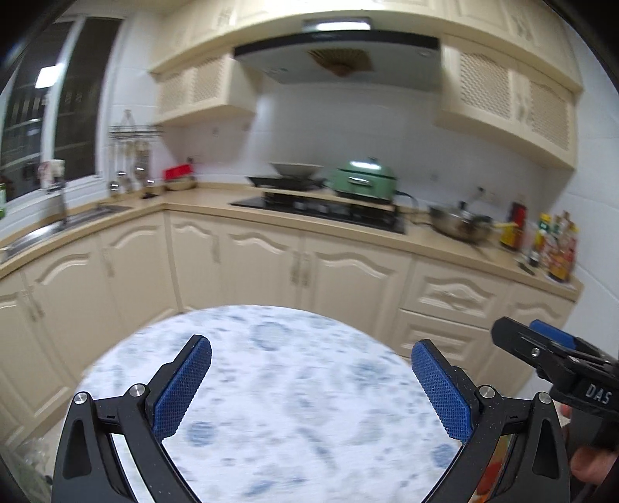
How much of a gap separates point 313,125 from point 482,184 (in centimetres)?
105.2

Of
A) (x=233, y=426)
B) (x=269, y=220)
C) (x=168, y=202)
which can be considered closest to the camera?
(x=233, y=426)

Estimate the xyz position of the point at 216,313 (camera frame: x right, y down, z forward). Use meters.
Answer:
(-0.187, 0.085, 0.453)

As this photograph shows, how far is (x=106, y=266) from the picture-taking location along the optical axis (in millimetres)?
832

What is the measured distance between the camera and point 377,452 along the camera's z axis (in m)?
0.222

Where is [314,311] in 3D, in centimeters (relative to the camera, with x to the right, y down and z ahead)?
(1.4, 18.1, 107.6)

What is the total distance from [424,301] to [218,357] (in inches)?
31.43

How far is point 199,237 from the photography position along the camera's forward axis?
45.02 inches

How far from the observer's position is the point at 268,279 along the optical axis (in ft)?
3.585

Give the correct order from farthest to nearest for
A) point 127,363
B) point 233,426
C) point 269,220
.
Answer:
point 269,220
point 127,363
point 233,426

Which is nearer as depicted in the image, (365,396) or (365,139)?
(365,396)

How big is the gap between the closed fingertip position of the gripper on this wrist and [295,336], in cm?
29.9

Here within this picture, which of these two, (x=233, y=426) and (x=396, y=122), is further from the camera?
(x=396, y=122)

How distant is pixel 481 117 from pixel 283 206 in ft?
3.350

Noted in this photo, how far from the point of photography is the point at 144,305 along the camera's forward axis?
1103 millimetres

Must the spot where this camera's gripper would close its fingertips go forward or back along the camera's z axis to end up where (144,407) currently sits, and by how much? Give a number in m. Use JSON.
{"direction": "back", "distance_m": 0.070}

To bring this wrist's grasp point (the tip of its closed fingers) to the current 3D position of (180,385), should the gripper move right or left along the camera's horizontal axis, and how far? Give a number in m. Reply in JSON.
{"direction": "left", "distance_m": 0.052}

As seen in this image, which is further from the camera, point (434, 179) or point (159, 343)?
point (434, 179)

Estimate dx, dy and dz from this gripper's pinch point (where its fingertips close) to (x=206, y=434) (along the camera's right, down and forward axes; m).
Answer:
(-0.125, 0.161, 0.093)

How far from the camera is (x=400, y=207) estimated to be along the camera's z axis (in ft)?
4.071

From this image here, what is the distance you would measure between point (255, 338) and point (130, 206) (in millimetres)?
1149

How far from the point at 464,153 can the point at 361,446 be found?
143.5cm

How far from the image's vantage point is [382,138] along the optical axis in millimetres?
1191

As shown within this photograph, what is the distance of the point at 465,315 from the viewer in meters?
0.840

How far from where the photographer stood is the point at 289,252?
3.289 ft

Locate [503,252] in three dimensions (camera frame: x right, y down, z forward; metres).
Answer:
(0.883, -0.082, 0.862)

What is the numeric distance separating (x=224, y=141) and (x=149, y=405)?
1.829 meters
